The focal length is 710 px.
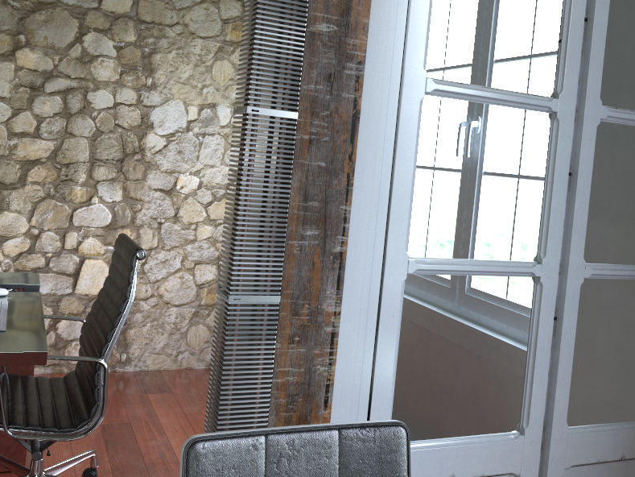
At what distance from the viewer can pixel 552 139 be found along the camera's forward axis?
1.82 metres

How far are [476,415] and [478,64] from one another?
2.91 feet

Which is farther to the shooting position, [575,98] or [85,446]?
[85,446]

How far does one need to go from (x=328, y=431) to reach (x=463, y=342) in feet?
1.95

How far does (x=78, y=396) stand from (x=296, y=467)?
5.37ft

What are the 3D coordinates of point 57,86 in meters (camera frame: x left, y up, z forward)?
(1.49, 0.87, 4.09)

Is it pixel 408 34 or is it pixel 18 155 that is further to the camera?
pixel 18 155

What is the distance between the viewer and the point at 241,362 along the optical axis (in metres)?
1.55

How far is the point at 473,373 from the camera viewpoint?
183 centimetres

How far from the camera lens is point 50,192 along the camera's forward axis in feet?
13.7

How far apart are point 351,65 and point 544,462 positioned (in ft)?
3.91

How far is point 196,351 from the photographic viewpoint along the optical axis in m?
4.63

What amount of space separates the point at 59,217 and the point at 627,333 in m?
3.25

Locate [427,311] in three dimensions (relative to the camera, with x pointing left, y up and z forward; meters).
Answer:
(-0.27, -0.18, 1.75)

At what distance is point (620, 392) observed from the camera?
6.67 feet

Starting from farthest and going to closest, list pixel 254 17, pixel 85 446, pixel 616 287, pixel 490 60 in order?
pixel 85 446 > pixel 616 287 > pixel 490 60 > pixel 254 17

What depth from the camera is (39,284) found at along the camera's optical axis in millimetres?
3197

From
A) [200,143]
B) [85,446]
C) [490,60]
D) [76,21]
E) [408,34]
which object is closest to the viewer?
[408,34]

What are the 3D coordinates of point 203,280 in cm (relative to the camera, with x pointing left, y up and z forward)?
(72, -26, 458)

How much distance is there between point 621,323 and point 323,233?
3.18 ft

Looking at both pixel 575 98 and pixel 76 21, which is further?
pixel 76 21

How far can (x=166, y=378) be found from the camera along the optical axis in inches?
174

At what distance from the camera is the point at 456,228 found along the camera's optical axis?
175cm
